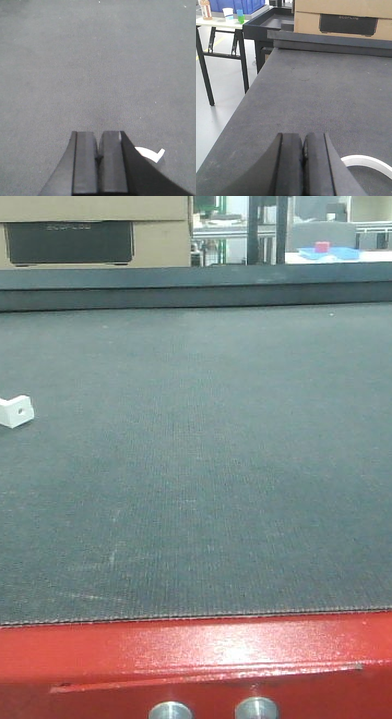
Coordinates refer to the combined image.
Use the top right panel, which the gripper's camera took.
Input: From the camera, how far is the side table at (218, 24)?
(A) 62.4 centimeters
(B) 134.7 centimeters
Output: (B) 134.7 centimeters
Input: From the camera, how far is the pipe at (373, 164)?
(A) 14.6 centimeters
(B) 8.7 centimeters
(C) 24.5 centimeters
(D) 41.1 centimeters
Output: (D) 41.1 centimeters
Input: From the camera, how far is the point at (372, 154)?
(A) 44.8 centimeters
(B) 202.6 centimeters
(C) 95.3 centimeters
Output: (A) 44.8 centimeters
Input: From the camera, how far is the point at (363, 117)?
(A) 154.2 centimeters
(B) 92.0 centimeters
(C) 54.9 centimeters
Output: (C) 54.9 centimeters
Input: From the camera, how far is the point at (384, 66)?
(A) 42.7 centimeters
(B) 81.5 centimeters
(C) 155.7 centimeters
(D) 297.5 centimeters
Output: (B) 81.5 centimeters
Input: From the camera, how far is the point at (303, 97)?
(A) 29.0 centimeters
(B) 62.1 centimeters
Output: (B) 62.1 centimeters
